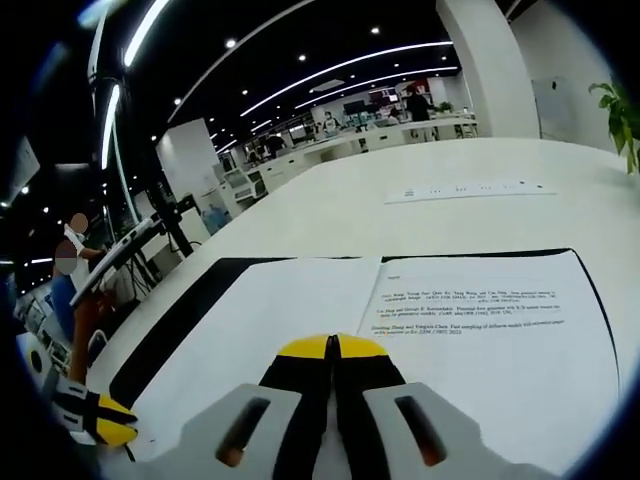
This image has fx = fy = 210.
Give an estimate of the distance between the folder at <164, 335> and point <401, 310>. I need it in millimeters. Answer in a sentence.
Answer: Going straight from the folder at <164, 335> to point <401, 310> covers 281 millimeters.
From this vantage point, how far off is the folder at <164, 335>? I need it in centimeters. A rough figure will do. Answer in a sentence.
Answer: From where the picture was taken, the folder at <164, 335> is about 20 centimeters away.
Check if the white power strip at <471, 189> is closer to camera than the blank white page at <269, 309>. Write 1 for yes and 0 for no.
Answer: 0
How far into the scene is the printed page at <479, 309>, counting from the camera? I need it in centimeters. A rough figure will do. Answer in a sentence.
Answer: Relative to the camera, the printed page at <479, 309> sits at a depth of 10 centimeters.
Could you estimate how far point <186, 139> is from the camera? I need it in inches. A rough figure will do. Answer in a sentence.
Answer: Point <186, 139> is at a depth of 135 inches.
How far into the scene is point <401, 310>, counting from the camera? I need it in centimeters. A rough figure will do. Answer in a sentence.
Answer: The range from the camera to point <401, 310> is 13 centimeters.
